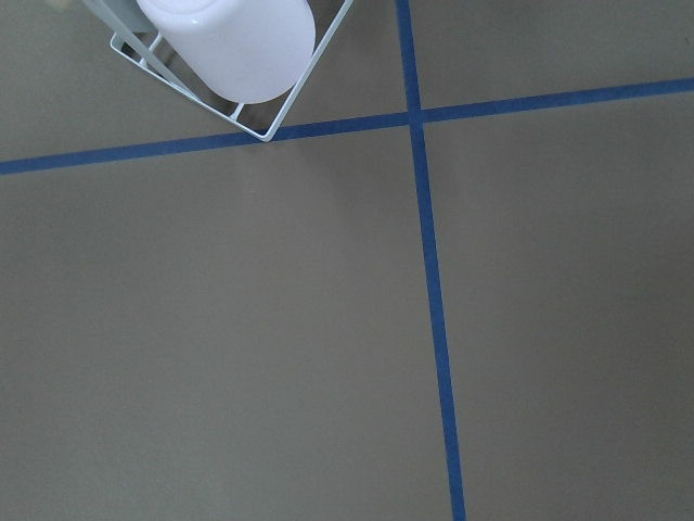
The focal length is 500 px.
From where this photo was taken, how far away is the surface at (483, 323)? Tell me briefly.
About 37.8 cm from the camera.
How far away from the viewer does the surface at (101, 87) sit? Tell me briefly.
About 37.9 cm.
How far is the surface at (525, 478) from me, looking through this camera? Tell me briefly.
38.0 cm from the camera.
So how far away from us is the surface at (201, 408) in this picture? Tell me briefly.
About 38.3 cm from the camera.
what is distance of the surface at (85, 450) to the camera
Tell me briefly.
Depth: 38.6 cm.
